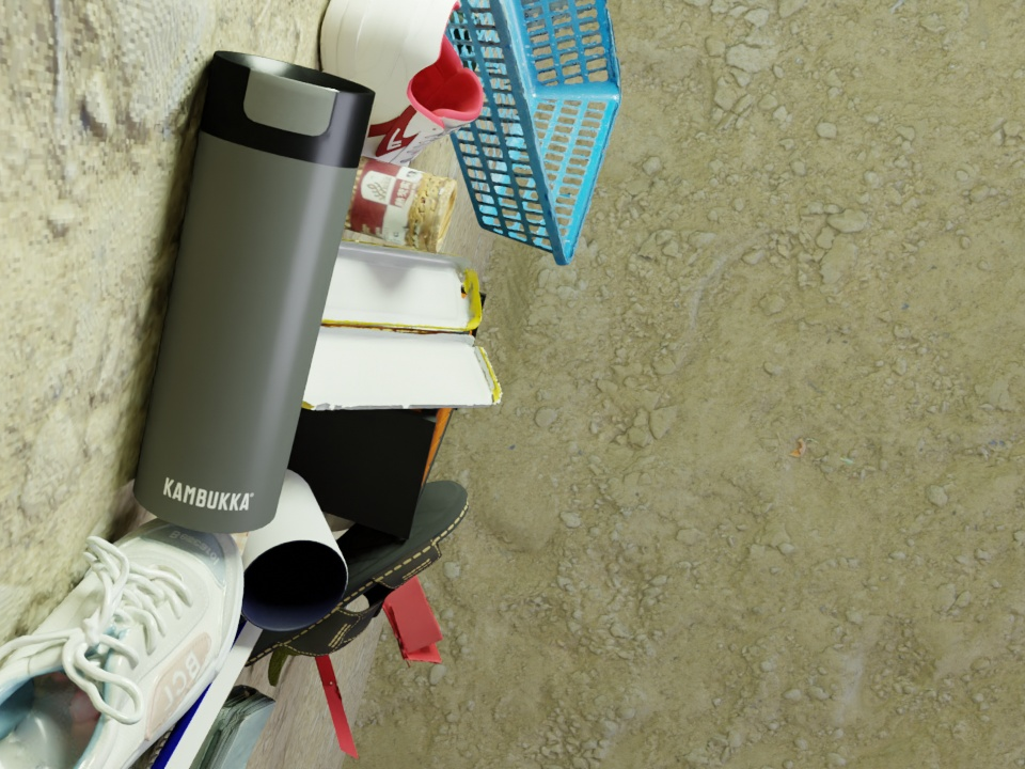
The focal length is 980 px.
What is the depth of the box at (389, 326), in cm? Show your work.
Edges: (303, 395), (501, 395)
Physical span across the view ≈ 14.5 cm
Apparent span = 501 − 303 = 198 px
Distance = focal length × physical span ÷ apparent span = 980 × 14.5 ÷ 198 = 71.8 cm
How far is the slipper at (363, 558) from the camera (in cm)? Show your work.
Edges: (250, 663), (440, 480)
Physical span across the view ≈ 24.0 cm
Apparent span = √((440 − 250)² + (663 − 480)²) = 264 px
Distance = focal length × physical span ÷ apparent span = 980 × 24.0 ÷ 264 = 89.1 cm
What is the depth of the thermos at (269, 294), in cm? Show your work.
Edges: (293, 63), (202, 531)
Physical span across the view ≈ 25.3 cm
Apparent span = √((293 − 202)² + (531 − 63)²) = 477 px
Distance = focal length × physical span ÷ apparent span = 980 × 25.3 ÷ 477 = 52.0 cm
